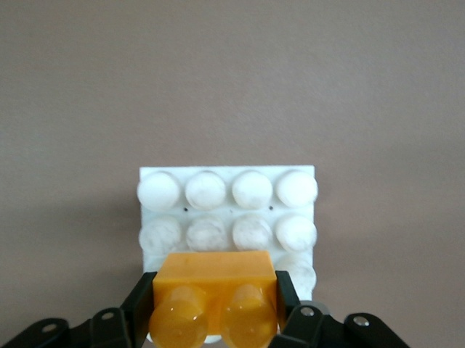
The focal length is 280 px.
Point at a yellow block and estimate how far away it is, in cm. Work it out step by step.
Location: (207, 293)
Opposite edges: (154, 299), (275, 299)
Apparent span = 275 − 154 = 121 px
Real span ≈ 5.9 cm
Depth = focal length × real span / apparent span = 280 × 5.9 / 121 = 13.7 cm
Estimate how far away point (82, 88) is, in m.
0.200
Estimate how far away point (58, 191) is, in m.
0.205
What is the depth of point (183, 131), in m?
0.207
